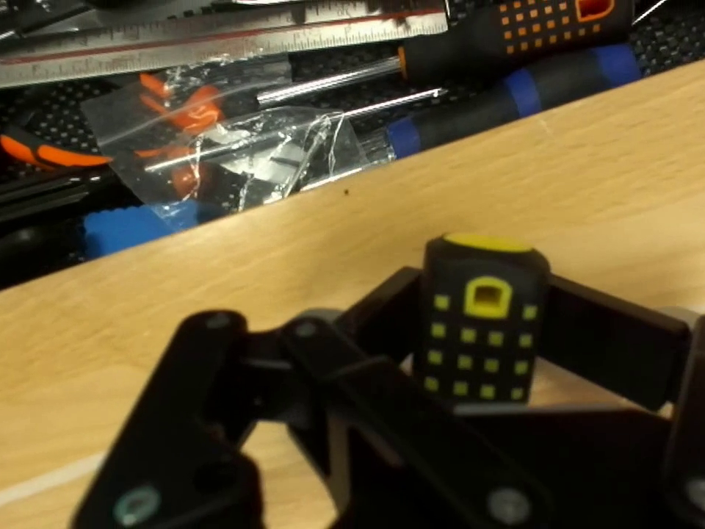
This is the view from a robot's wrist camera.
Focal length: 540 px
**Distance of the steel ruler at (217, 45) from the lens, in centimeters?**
30.1 cm

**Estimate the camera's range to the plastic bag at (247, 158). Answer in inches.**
11.8 in

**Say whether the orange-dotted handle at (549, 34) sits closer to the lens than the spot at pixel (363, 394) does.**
No

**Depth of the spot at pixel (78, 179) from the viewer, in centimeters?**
30.3 cm

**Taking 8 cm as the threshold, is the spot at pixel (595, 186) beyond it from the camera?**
Yes

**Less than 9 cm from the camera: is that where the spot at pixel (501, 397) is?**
No

